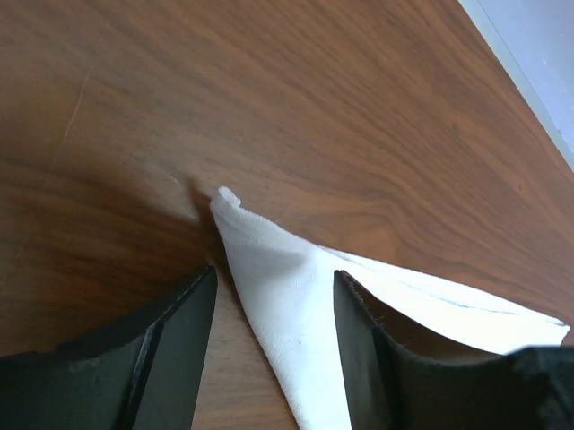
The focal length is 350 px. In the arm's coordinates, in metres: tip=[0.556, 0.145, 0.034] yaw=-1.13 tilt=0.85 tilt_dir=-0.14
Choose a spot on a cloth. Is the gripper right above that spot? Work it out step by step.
Cloth: pixel (282, 272)
Spot straight below the gripper: (259, 268)
Offset right in the image ≈ 0.012 m
Offset up in the image ≈ -0.005 m
Image right, in the arm's axes = (cos(yaw), sin(yaw)) = (cos(-1.13), sin(-1.13)) = (0.427, -0.904)
Image up, in the arm's axes = (-sin(yaw), cos(yaw)) = (0.904, 0.427)
Move = offset right × image right + offset up × image up = 0.012 × (0.427, -0.904) + (-0.005) × (0.904, 0.427) = (0.001, -0.013) m
New position = tip + move = (0.556, 0.145) + (0.001, -0.013) = (0.557, 0.132) m
Length of the move = √(0.001² + (-0.013)²) = 0.013 m
Lined up (within 0.02 m)? 0.013 < 0.02, so yes
